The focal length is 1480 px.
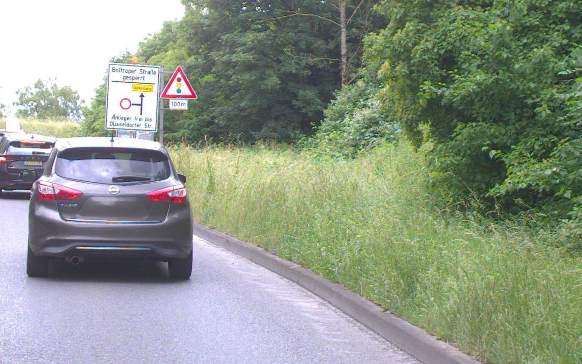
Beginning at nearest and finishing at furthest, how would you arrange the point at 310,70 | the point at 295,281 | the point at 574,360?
the point at 574,360 < the point at 295,281 < the point at 310,70

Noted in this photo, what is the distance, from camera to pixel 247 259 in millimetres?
19101

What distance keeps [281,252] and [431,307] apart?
6.62m

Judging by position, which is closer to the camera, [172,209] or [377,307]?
[377,307]

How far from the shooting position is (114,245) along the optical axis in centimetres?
1515

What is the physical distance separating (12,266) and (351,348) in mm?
7106

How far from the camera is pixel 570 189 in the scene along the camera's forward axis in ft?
50.0

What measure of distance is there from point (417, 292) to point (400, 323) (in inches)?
23.8

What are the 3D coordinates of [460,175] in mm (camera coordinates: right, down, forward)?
(2128, -77, 18690)

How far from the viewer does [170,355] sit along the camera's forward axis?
10696mm

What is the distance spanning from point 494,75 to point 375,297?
4630 millimetres

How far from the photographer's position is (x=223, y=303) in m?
14.0

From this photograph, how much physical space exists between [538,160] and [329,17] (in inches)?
1432

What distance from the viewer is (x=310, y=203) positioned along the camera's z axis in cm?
1841

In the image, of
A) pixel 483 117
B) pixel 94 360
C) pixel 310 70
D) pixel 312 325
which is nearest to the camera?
pixel 94 360

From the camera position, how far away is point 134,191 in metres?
15.2

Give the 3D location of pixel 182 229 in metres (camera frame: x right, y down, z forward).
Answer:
(-1.12, 0.48, 15.28)

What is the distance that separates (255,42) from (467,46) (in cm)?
3557

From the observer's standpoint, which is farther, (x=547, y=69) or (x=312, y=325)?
(x=547, y=69)

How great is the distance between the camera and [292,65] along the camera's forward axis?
2377 inches

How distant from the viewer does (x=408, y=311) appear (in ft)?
39.5

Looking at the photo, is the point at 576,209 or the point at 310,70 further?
the point at 310,70

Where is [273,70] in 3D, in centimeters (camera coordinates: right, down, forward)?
(-60, -386, 5165)
